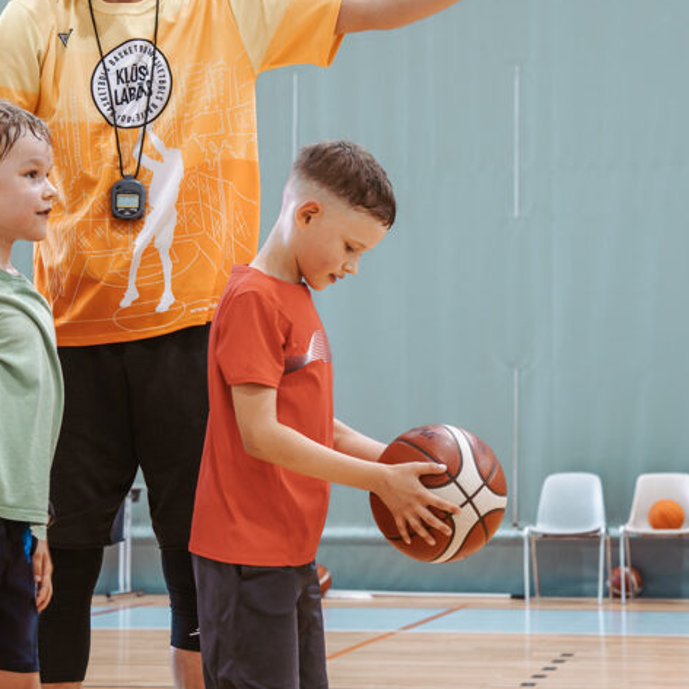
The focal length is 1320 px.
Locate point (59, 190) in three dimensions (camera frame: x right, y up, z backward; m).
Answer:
(-0.54, 0.29, -2.49)

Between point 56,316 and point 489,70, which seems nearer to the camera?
point 56,316

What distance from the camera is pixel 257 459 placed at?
2085 mm

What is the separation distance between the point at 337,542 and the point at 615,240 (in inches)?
112

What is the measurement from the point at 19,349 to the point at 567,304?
7312 mm

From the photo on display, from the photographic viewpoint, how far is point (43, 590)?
210 cm

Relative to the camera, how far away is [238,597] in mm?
2057

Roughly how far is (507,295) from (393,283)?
2.65 feet

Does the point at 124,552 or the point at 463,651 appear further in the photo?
the point at 124,552

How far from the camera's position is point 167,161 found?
2.47 meters

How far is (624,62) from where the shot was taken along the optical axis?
357 inches

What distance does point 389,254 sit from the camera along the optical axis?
367 inches

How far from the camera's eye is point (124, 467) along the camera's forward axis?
2487 mm

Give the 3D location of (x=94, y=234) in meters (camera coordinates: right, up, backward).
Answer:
(-0.47, 0.20, -2.45)

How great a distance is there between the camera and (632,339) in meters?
8.96

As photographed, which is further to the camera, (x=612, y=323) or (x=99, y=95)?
(x=612, y=323)

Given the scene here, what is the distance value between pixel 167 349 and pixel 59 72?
58 cm

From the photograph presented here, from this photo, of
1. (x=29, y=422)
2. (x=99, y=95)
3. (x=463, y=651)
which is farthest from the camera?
(x=463, y=651)

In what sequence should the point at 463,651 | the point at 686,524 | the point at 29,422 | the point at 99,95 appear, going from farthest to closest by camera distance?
1. the point at 686,524
2. the point at 463,651
3. the point at 99,95
4. the point at 29,422

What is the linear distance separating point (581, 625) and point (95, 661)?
279 centimetres

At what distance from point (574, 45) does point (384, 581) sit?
3.96 metres

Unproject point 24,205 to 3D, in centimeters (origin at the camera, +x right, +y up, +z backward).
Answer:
(-51, 22, -209)

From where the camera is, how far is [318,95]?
9.48 meters
